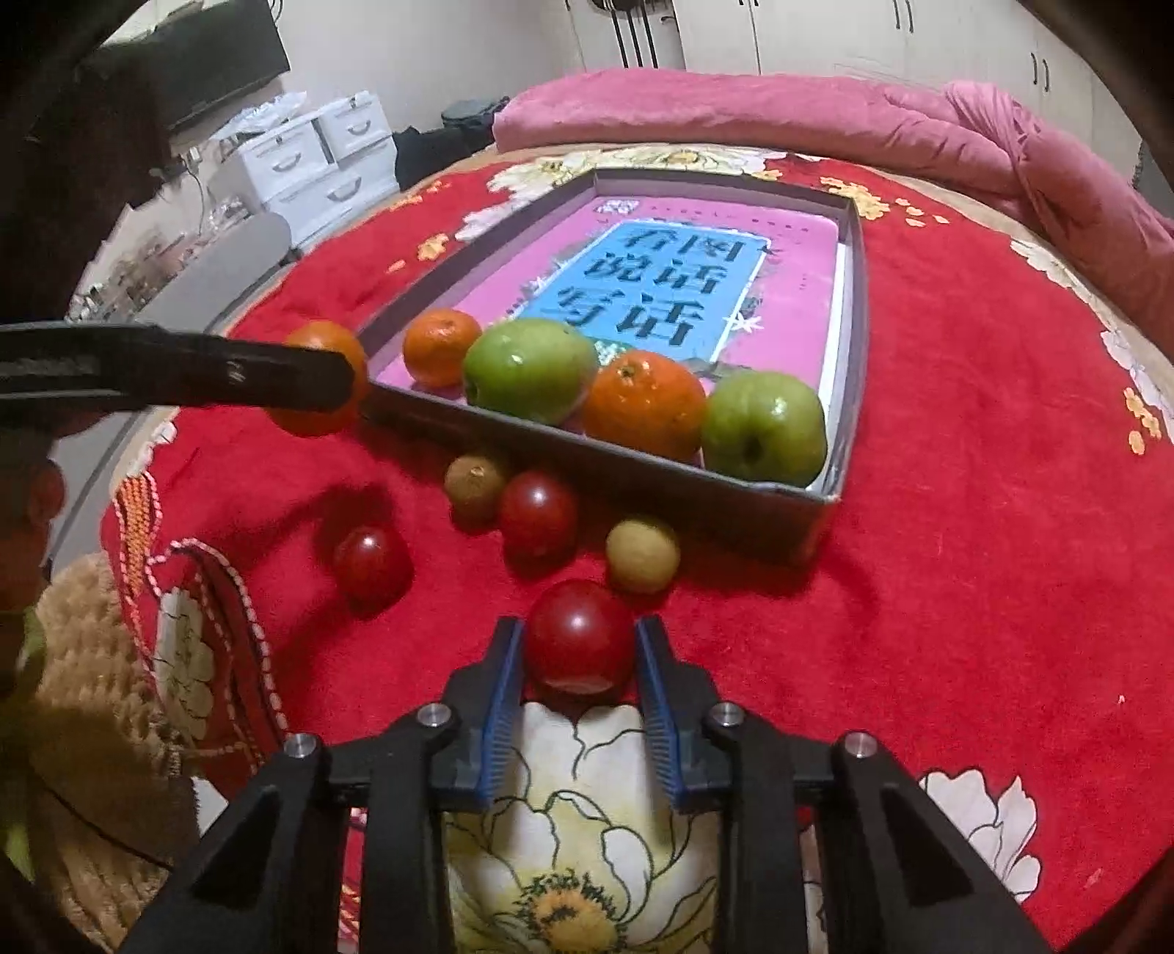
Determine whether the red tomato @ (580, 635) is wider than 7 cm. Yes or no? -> No.
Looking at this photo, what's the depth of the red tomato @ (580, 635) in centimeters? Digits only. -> 11.0
